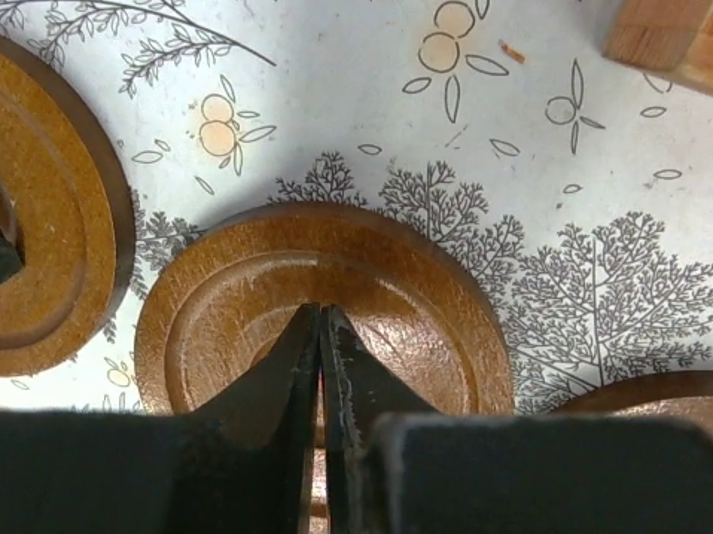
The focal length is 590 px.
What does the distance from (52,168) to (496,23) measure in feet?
0.39

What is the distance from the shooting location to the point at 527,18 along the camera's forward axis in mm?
130

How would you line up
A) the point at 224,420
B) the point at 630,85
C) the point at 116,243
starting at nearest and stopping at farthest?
the point at 224,420 < the point at 630,85 < the point at 116,243

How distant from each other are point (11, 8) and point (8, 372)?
112mm

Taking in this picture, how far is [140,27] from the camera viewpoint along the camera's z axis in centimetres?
14.3

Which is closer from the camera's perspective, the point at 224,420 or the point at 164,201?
the point at 224,420

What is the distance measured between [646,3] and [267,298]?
0.11 meters

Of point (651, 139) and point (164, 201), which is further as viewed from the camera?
point (164, 201)

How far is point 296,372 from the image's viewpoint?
0.313 ft

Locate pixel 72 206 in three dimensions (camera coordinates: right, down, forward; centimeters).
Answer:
(-7.9, -1.7, 15.6)

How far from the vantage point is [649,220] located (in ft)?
0.47

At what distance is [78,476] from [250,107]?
12.8cm

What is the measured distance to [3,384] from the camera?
199 millimetres

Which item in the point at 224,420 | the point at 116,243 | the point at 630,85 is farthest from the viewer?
the point at 116,243

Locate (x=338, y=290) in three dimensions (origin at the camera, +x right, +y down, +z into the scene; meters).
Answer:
(-0.005, 0.006, 0.152)

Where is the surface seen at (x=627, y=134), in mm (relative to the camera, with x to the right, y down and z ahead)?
(63, -31, 137)

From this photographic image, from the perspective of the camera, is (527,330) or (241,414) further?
(527,330)

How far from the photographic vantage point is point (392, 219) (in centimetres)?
15.1

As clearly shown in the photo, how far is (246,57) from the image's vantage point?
142 millimetres

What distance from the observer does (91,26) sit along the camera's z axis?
14.4cm

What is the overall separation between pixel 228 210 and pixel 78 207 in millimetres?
41

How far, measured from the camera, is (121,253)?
0.16 meters
